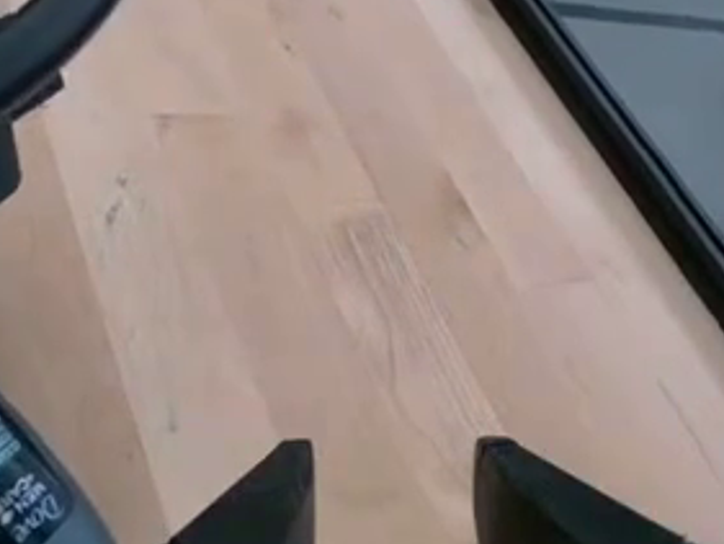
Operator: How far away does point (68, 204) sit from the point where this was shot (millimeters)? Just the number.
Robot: 316
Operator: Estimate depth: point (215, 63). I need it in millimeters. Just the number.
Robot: 405
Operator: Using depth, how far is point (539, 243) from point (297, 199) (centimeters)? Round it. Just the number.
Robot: 12
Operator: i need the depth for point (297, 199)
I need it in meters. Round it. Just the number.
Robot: 0.37
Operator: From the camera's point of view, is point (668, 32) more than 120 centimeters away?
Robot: yes
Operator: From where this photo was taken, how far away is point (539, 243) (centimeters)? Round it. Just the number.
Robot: 41
